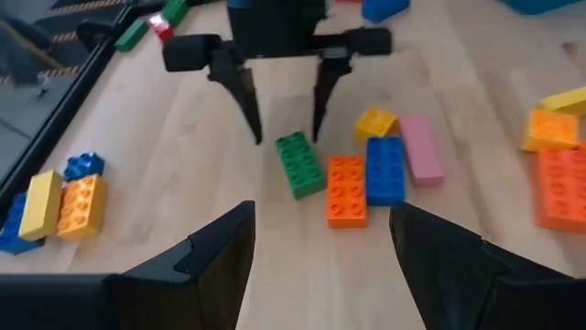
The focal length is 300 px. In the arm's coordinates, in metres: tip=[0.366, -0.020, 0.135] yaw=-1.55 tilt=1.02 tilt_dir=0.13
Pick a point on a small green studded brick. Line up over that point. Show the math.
Small green studded brick: pixel (304, 172)
Going straight down, the gripper lands at: (341, 310)
Offset right in the picture ≈ -0.023 m
Offset up in the picture ≈ 0.113 m
Picture right, in the arm's axes = (cos(yaw), sin(yaw)) = (cos(-1.55), sin(-1.55)) = (0.021, -1.000)
Picture up, in the arm's axes = (-sin(yaw), cos(yaw)) = (1.000, 0.021)
Move = offset right × picture right + offset up × picture up = -0.023 × (0.021, -1.000) + 0.113 × (1.000, 0.021) = (0.113, 0.025) m
Goal = tip + move = (0.366, -0.020) + (0.113, 0.025) = (0.479, 0.005) m
Distance to move = √(0.113² + 0.025²) = 0.116 m
Lined up to begin with (within 0.02 m)? 0.116 ≥ 0.02, so no
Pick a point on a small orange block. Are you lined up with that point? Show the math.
Small orange block: pixel (346, 196)
Going straight down, the gripper lands at: (341, 310)
Offset right in the picture ≈ 0.013 m
Offset up in the picture ≈ 0.084 m
Picture right, in the arm's axes = (cos(yaw), sin(yaw)) = (cos(-1.55), sin(-1.55)) = (0.021, -1.000)
Picture up, in the arm's axes = (-sin(yaw), cos(yaw)) = (1.000, 0.021)
Move = offset right × picture right + offset up × picture up = 0.013 × (0.021, -1.000) + 0.084 × (1.000, 0.021) = (0.084, -0.011) m
Goal = tip + move = (0.366, -0.020) + (0.084, -0.011) = (0.450, -0.031) m
Distance to move = √(0.084² + (-0.011)²) = 0.085 m
Lined up (within 0.02 m)? 0.085 ≥ 0.02, so no
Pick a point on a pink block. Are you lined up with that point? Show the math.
Pink block: pixel (426, 170)
Going straight down, the gripper lands at: (341, 310)
Offset right in the picture ≈ 0.084 m
Offset up in the picture ≈ 0.104 m
Picture right, in the arm's axes = (cos(yaw), sin(yaw)) = (cos(-1.55), sin(-1.55)) = (0.021, -1.000)
Picture up, in the arm's axes = (-sin(yaw), cos(yaw)) = (1.000, 0.021)
Move = offset right × picture right + offset up × picture up = 0.084 × (0.021, -1.000) + 0.104 × (1.000, 0.021) = (0.106, -0.082) m
Goal = tip + move = (0.366, -0.020) + (0.106, -0.082) = (0.472, -0.102) m
Distance to move = √(0.106² + (-0.082)²) = 0.134 m
Lined up (within 0.02 m)? 0.134 ≥ 0.02, so no
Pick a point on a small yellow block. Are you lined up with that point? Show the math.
Small yellow block: pixel (43, 193)
Going straight down, the gripper lands at: (341, 310)
Offset right in the picture ≈ -0.287 m
Offset up in the picture ≈ 0.109 m
Picture right, in the arm's axes = (cos(yaw), sin(yaw)) = (cos(-1.55), sin(-1.55)) = (0.021, -1.000)
Picture up, in the arm's axes = (-sin(yaw), cos(yaw)) = (1.000, 0.021)
Move = offset right × picture right + offset up × picture up = -0.287 × (0.021, -1.000) + 0.109 × (1.000, 0.021) = (0.103, 0.289) m
Goal = tip + move = (0.366, -0.020) + (0.103, 0.289) = (0.469, 0.269) m
Distance to move = √(0.103² + 0.289²) = 0.307 m
Lined up (within 0.02 m)? 0.307 ≥ 0.02, so no
